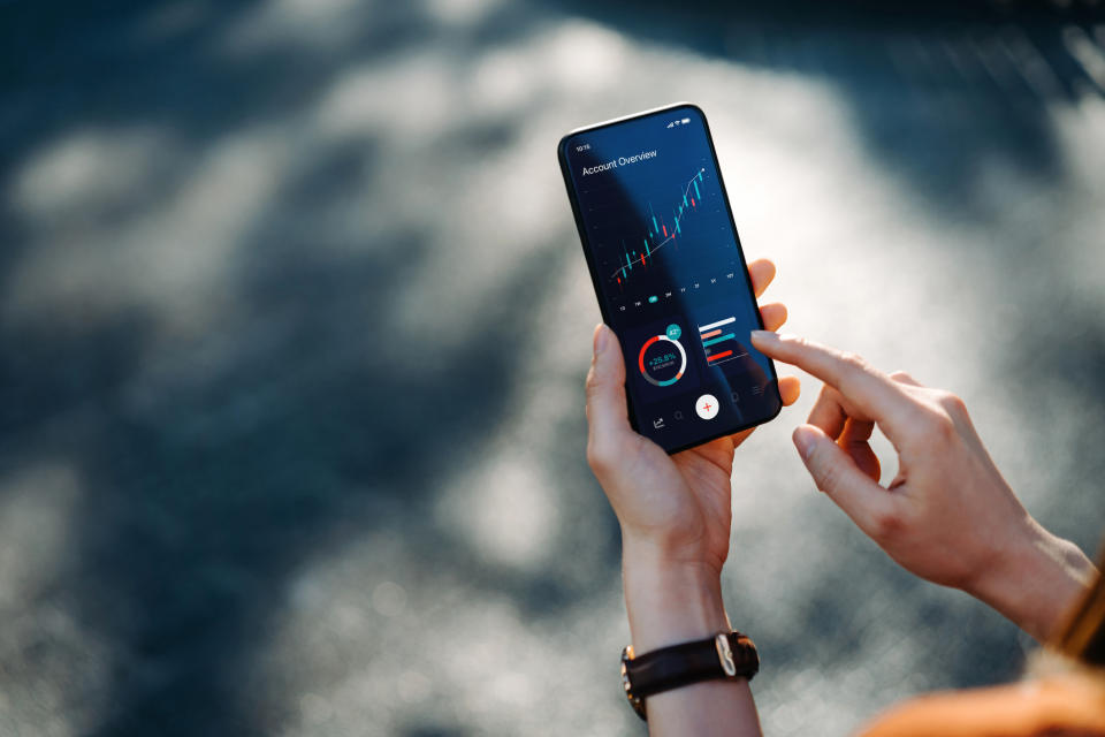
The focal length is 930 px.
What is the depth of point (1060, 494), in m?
0.616
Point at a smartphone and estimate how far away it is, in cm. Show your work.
Pixel: (671, 273)
Opposite edges: (623, 118), (716, 435)
Size in pixels = √((716 - 623)² + (435 - 118)²) = 330 px
Actual size ≈ 16.3 cm
Depth = focal length · actual size / size in pixels = 930 · 16.3 / 330 = 45.9 cm
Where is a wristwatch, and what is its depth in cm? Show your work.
Pixel: (686, 666)
Opposite edges: (622, 681), (755, 650)
Size in pixels = √((755 - 622)² + (681 - 650)²) = 137 px
Actual size ≈ 5.7 cm
Depth = focal length · actual size / size in pixels = 930 · 5.7 / 137 = 38.7 cm
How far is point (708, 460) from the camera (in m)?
0.466
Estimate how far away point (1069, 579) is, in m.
0.370
